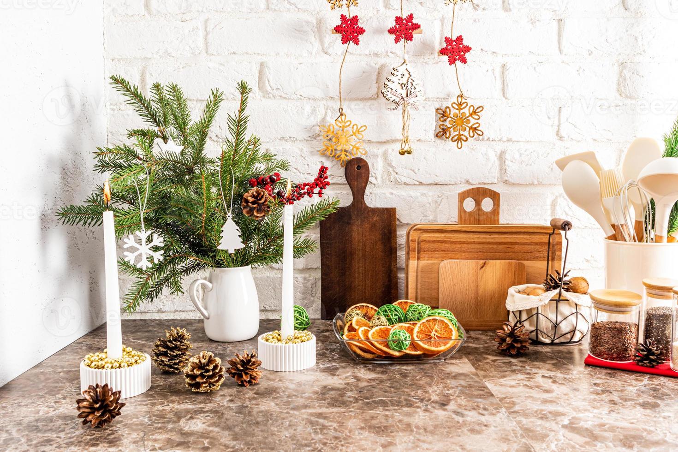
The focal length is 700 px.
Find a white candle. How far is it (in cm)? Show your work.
Pixel: (112, 282)
Endpoints: (106, 181), (115, 357)
Size in pixels = sqrt((115 - 106)^2 + (357 - 181)^2) = 176 px
Physical size ≈ 23.0 cm
Depth = focal length * physical size / size in pixels = 700 * 23.0 / 176 = 91.5 cm
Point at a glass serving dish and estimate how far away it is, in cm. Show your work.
Pixel: (405, 358)
Endpoints: (339, 341), (455, 352)
Size in pixels = sqrt((455 - 339)^2 + (352 - 341)^2) = 117 px
Physical size ≈ 17.2 cm
Depth = focal length * physical size / size in pixels = 700 * 17.2 / 117 = 102.9 cm
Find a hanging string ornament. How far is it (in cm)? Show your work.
Pixel: (402, 77)
Endpoints: (401, 0), (402, 154)
Size in pixels = sqrt((402 - 401)^2 + (154 - 0)^2) = 154 px
Physical size ≈ 26.5 cm
Depth = focal length * physical size / size in pixels = 700 * 26.5 / 154 = 120.5 cm
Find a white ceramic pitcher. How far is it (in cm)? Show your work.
Pixel: (228, 304)
Endpoints: (219, 268), (236, 341)
Size in pixels = sqrt((236 - 219)^2 + (341 - 268)^2) = 75 px
Physical size ≈ 11.9 cm
Depth = focal length * physical size / size in pixels = 700 * 11.9 / 75 = 111.1 cm
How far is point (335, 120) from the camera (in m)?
1.247
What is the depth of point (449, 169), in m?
1.262
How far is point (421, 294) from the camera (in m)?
1.198
